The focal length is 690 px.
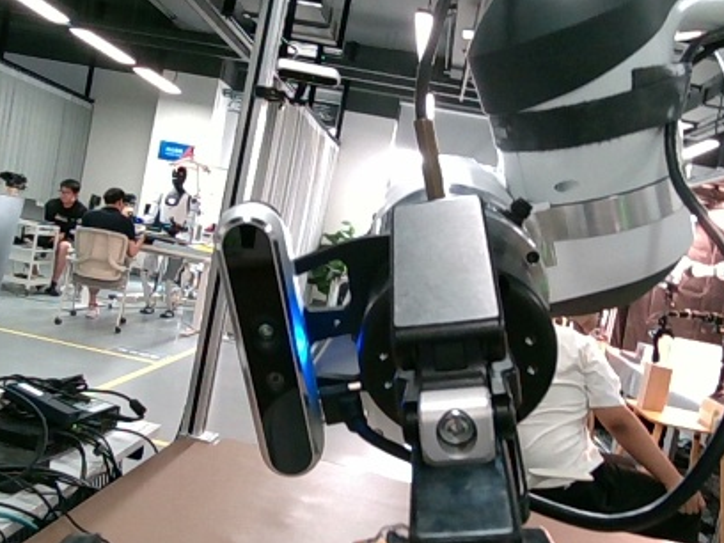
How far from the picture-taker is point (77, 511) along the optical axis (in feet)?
3.191

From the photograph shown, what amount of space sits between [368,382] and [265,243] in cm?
6.5

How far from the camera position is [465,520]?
0.479ft

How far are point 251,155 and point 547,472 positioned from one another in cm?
127.4

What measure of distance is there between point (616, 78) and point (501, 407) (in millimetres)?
234

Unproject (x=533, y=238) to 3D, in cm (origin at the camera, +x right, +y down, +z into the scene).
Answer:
(9.0, -1.7, 36.4)

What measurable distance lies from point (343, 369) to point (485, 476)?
0.388ft

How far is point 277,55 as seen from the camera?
1355 mm

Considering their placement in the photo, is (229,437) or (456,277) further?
(229,437)

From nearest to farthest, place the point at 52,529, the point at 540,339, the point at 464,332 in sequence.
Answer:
the point at 464,332, the point at 540,339, the point at 52,529

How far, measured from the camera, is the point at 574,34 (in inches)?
13.30

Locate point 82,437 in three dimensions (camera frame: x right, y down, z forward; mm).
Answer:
(-478, 284, 1162)

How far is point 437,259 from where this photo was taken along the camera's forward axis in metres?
0.207

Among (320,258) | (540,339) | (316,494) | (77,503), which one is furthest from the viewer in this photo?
(316,494)

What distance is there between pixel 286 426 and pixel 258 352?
0.101 feet

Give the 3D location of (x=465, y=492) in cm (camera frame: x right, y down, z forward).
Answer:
(2.3, 5.0, 15.4)

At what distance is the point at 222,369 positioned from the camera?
1388mm

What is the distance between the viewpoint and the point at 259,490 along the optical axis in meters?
1.200

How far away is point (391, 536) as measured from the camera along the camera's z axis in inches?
6.10

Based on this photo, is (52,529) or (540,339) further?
(52,529)

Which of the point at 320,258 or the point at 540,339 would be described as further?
the point at 320,258

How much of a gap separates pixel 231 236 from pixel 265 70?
1169mm

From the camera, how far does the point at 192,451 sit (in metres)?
1.318
